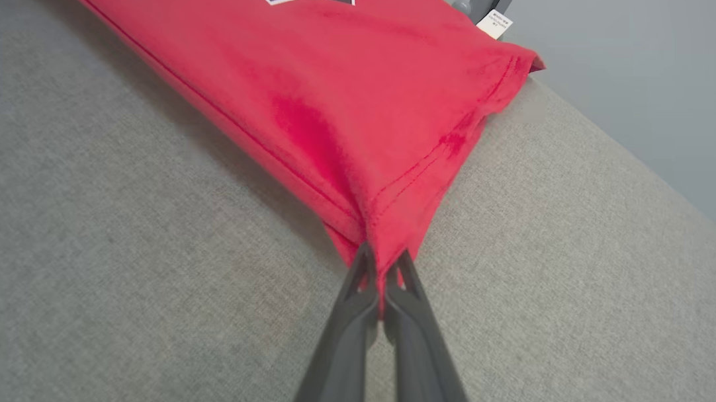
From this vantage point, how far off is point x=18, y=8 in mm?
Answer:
about 185 mm
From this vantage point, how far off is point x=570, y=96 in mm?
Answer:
about 532 mm
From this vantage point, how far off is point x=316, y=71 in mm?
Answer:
about 180 mm
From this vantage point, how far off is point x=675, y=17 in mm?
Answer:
about 396 mm
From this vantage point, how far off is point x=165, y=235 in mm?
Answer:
about 146 mm
